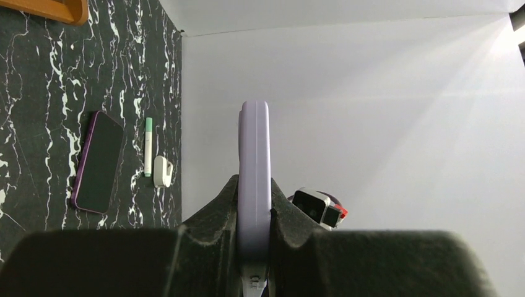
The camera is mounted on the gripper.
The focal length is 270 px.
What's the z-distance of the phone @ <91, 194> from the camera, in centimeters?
About 37.3 cm from the camera.
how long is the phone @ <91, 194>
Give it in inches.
About 5.7 in, I think.
